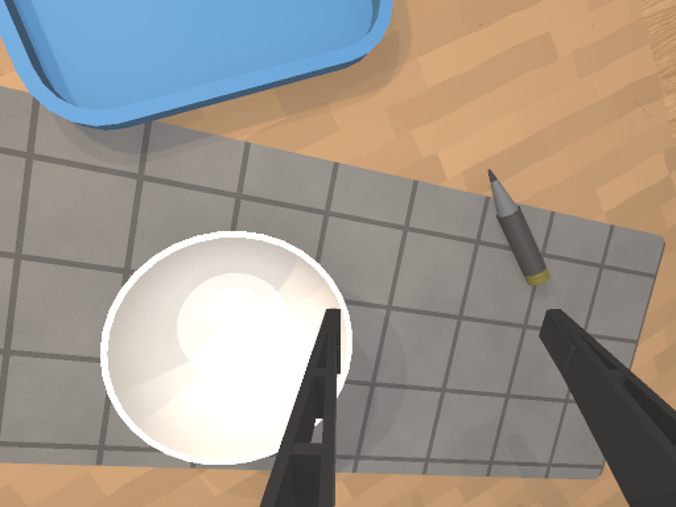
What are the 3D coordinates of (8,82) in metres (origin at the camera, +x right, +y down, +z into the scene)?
(-0.169, -0.088, 0.216)

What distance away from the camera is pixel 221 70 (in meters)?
0.235

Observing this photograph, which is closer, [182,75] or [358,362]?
[182,75]

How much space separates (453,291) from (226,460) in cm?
17.7

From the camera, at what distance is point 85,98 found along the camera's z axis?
22.2 cm

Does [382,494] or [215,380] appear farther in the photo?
[382,494]

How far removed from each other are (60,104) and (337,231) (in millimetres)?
161

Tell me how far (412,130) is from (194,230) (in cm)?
14.9

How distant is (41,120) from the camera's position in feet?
0.726

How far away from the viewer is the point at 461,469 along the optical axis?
12.50 inches

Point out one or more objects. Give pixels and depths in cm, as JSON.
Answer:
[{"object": "bowl", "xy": [218, 345], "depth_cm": 25.7}, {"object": "marker", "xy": [518, 235], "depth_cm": 28.2}]

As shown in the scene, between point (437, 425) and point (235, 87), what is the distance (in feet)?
0.861

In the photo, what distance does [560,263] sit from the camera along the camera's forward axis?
1.021ft

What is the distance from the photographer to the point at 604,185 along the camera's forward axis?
0.311m

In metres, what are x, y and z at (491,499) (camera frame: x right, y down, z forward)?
(0.120, 0.193, 0.330)

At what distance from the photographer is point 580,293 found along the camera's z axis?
319mm

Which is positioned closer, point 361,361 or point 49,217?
point 49,217

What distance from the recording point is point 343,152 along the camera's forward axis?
0.262 meters
